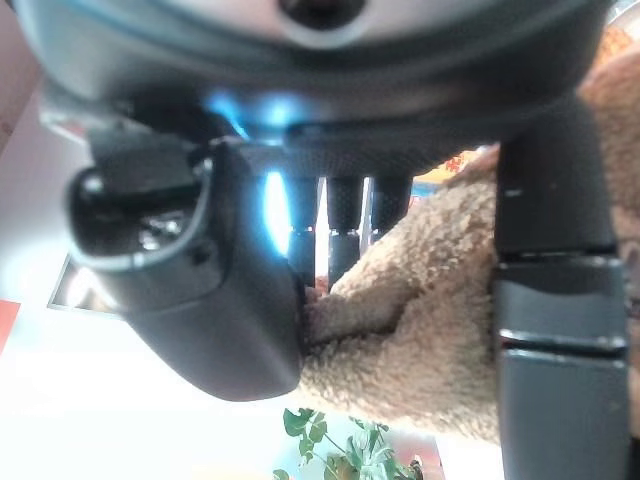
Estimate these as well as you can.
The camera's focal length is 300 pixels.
<question>Need to know the nearer one: point (x=481, y=313) or point (x=277, y=118).
1. point (x=277, y=118)
2. point (x=481, y=313)</question>
<answer>1</answer>
<question>Which is the more faraway one, point (x=168, y=188) or point (x=391, y=257)?
1. point (x=391, y=257)
2. point (x=168, y=188)</question>
<answer>1</answer>
<question>130 millimeters — is point (x=443, y=422) closer than that to the camera?
1. No
2. Yes</question>
<answer>2</answer>
<question>Estimate how far from the lens point (x=216, y=330) is.
1. 115 millimeters
2. 64 millimeters</question>
<answer>2</answer>
